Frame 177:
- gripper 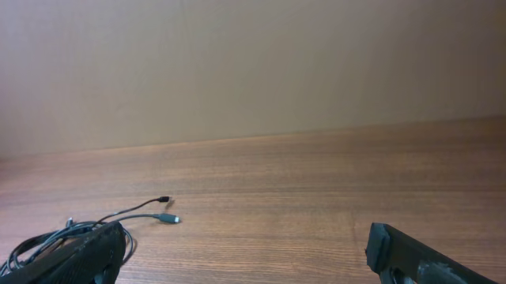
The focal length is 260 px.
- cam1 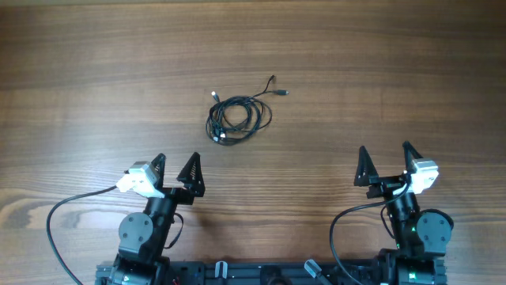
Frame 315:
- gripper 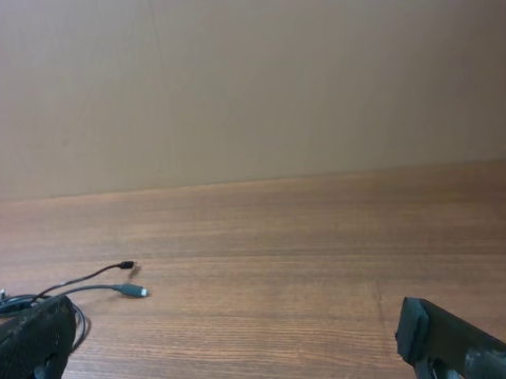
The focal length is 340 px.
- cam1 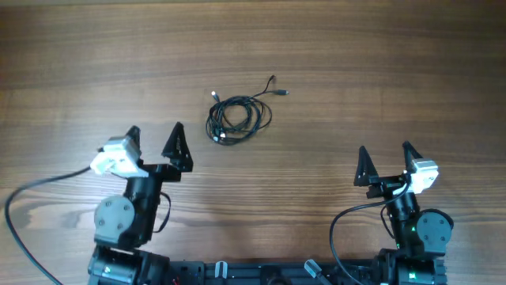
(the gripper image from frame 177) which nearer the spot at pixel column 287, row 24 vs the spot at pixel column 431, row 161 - the spot at pixel column 431, row 161
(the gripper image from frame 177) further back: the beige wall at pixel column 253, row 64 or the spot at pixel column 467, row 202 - the beige wall at pixel column 253, row 64
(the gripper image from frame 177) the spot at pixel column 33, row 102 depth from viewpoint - 27.5 inches
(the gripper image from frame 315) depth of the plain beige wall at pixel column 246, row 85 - 22.3 inches
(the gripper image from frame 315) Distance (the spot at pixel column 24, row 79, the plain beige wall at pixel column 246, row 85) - 16.0 inches
